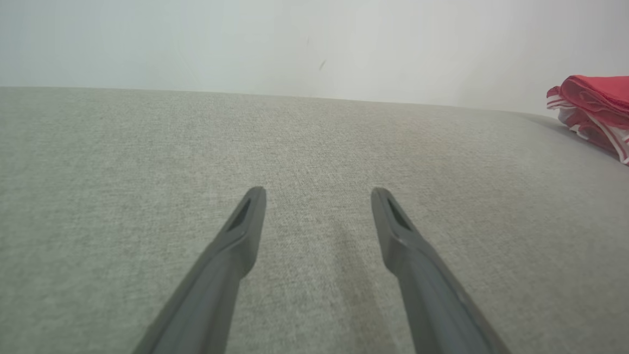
### Compute the depth of the white wall at (286,30) in camera coordinates. No need to be exact.
42 cm

### Compute the depth of pixel (455,98) in camera coordinates. No need to be exact.
63 cm

### Compute the depth of pixel (596,190) in camera coordinates. No need to be exact.
22 cm

### Compute the depth of pixel (97,176) in camera coordinates. No need to be exact.
13 cm

### Compute the depth of pixel (55,67) in camera coordinates. No need to be exact.
34 cm

### Compute the depth of pixel (309,28) in camera coordinates. No need to be exact.
42 cm

### Tell me: pixel (529,346) or pixel (175,113), which is nearer the camera?
Pixel (529,346)

### I want to know how far the white wall at (286,30) is from pixel (596,190). No need to be exact.
43 cm

